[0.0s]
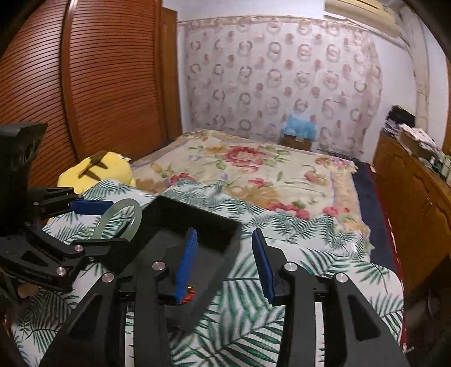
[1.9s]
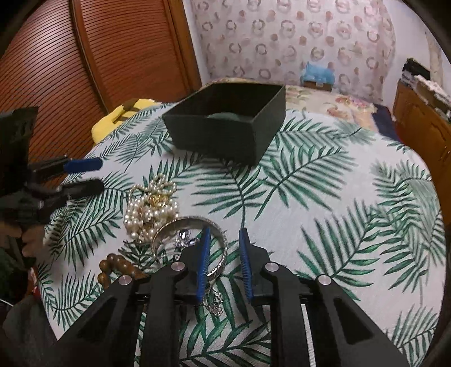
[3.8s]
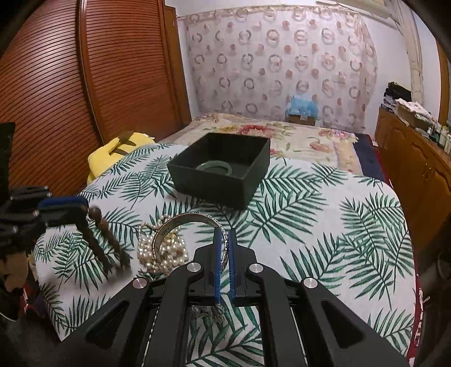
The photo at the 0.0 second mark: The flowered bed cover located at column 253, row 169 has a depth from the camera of 95.8 centimeters.
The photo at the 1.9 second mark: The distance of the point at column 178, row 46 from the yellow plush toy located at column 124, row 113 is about 82.0 centimeters.
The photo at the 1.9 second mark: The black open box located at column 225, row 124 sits 16.1 centimeters from the camera.
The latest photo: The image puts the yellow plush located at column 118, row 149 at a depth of 67.3 centimeters.
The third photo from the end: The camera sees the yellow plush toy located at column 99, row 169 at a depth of 57.4 centimeters.
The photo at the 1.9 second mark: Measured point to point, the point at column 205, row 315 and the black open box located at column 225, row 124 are 16.7 centimeters apart.
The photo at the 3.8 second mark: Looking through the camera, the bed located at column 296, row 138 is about 105.3 centimeters away.
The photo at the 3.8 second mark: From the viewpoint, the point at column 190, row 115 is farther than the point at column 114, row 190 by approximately 197.0 centimeters.
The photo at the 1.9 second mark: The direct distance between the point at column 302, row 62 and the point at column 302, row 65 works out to 3.9 centimeters.
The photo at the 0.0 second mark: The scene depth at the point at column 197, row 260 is 21.1 centimeters.
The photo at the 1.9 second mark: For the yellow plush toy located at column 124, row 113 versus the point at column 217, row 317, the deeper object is the yellow plush toy located at column 124, row 113.
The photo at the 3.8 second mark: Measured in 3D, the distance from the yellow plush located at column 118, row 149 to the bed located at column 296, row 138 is 104.5 centimeters.
